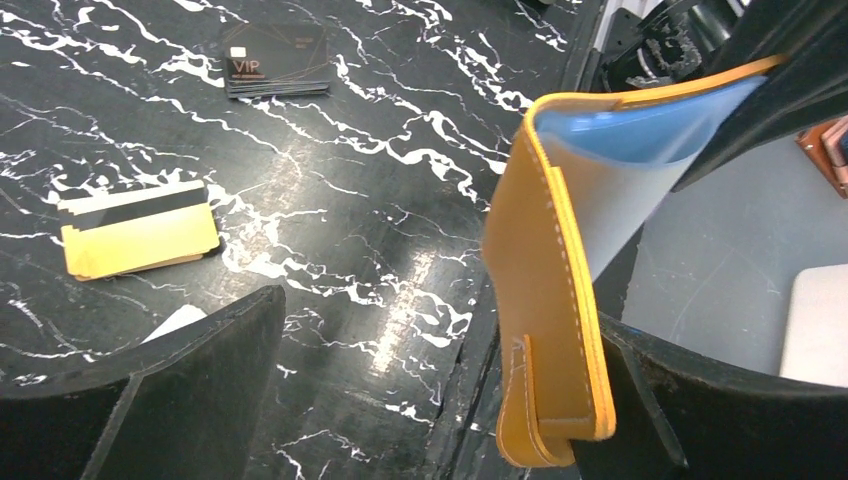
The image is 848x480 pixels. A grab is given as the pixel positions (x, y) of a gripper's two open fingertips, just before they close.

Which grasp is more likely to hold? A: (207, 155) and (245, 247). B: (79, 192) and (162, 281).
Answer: B

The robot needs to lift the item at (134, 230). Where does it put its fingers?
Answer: [[135, 182], [158, 282]]

